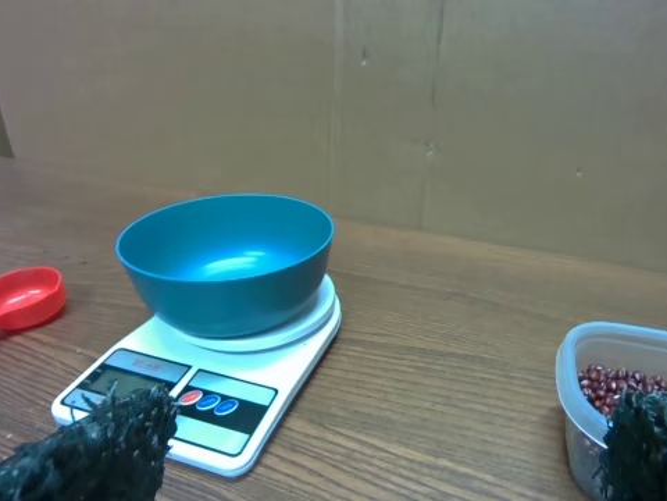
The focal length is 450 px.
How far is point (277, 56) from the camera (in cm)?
62.8
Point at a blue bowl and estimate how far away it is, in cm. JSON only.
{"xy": [224, 255], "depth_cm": 44.4}
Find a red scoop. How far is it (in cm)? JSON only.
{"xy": [20, 299], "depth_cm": 41.9}
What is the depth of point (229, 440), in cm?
28.8
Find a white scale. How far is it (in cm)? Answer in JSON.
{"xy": [234, 380], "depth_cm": 32.9}
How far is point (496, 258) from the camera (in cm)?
58.8
